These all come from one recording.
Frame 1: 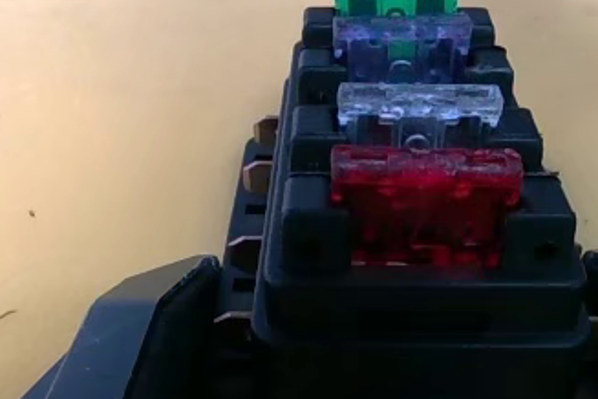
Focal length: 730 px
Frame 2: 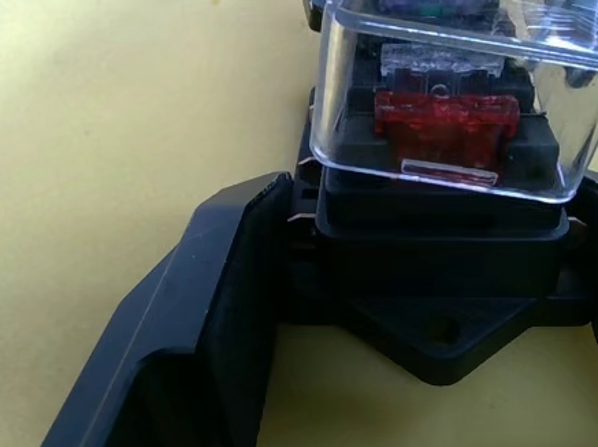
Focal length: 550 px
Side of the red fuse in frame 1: right.
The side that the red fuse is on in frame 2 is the right.
